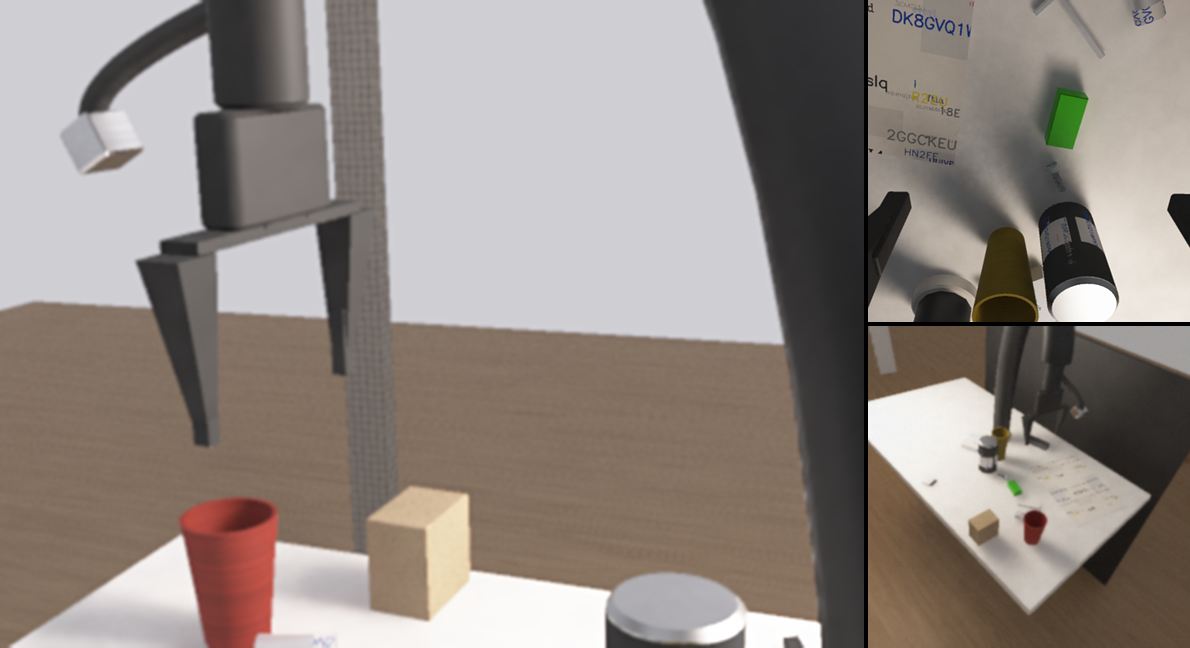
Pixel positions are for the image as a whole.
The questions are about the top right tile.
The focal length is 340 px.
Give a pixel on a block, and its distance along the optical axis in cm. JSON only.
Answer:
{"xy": [1066, 118], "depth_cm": 33.1}

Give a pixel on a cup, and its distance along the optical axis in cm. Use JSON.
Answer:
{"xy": [1006, 280], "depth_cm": 33.3}

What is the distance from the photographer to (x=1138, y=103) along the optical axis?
1.146ft

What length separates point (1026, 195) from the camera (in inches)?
15.61

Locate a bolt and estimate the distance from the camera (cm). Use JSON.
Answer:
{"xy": [1054, 171], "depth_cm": 36.5}

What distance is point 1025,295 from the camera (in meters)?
0.324

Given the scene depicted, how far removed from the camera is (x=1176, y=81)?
340 millimetres

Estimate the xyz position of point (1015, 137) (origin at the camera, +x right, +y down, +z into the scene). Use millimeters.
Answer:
(-15, -25, 361)

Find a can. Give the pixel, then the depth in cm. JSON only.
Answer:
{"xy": [1075, 266], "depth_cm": 31.0}

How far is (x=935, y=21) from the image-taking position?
0.303 metres

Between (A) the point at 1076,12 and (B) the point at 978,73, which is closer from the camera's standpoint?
(A) the point at 1076,12

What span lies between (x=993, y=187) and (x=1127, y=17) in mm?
220

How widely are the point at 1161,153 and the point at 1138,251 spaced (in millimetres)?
142

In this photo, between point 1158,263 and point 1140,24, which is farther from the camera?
point 1158,263

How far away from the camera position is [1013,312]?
1.206 ft

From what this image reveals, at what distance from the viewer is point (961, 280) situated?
449mm

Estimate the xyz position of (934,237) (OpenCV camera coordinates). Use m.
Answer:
(-0.118, 0.094, 0.420)

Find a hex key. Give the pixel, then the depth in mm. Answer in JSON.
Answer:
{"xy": [1075, 21], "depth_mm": 304}

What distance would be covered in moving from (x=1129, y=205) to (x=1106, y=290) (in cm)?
13.5

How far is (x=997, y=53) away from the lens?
319 mm

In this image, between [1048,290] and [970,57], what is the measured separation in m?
0.228
